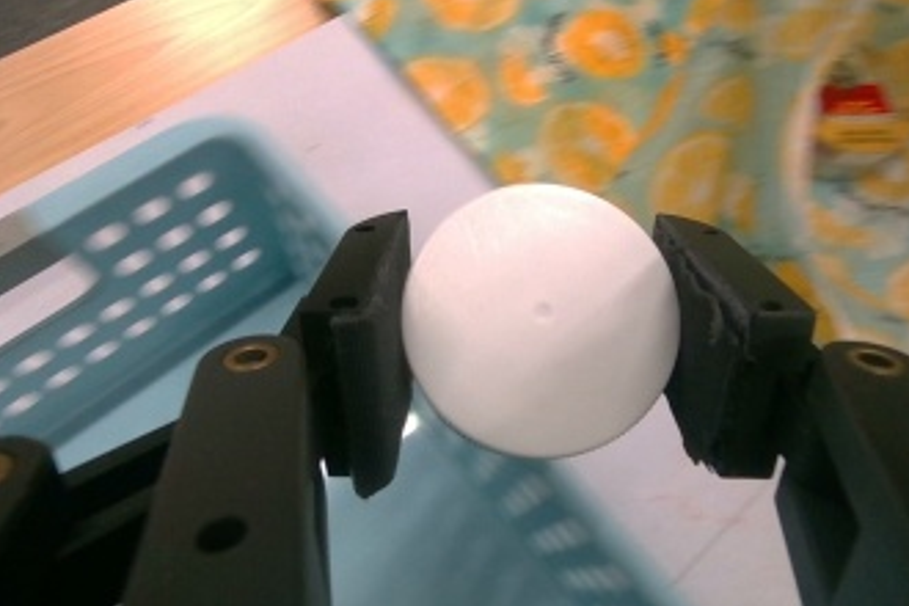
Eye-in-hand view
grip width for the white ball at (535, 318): 1.5 in
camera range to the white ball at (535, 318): 3.1 in
